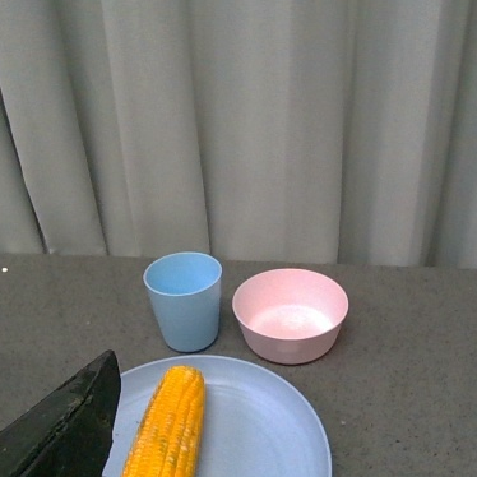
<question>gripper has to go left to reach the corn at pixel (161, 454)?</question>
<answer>Yep.</answer>
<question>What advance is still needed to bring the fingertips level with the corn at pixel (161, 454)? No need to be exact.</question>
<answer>The forward offset of the corn at pixel (161, 454) from the gripper's fingertips along the tool axis is 6in.</answer>
